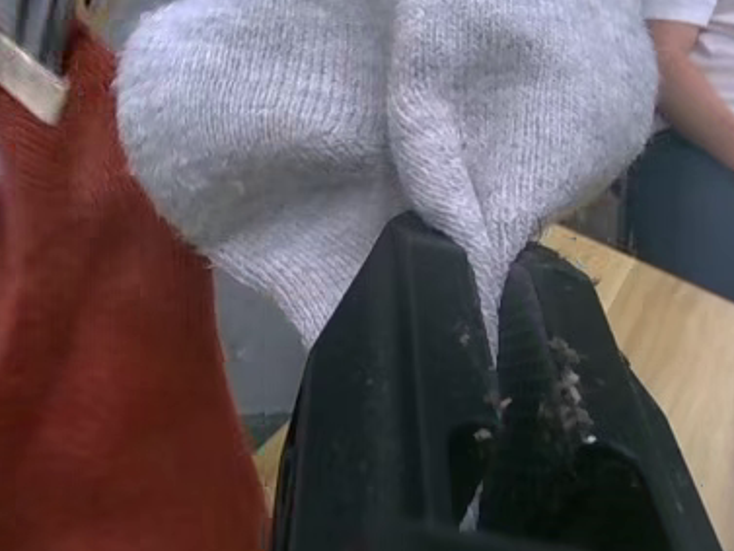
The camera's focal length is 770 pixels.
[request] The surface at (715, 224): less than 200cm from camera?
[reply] Yes
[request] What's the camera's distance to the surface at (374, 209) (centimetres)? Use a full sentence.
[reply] From where the picture was taken, the surface at (374, 209) is about 9.7cm away.
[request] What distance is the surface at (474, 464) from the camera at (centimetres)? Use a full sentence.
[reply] The depth of the surface at (474, 464) is 6.3cm.
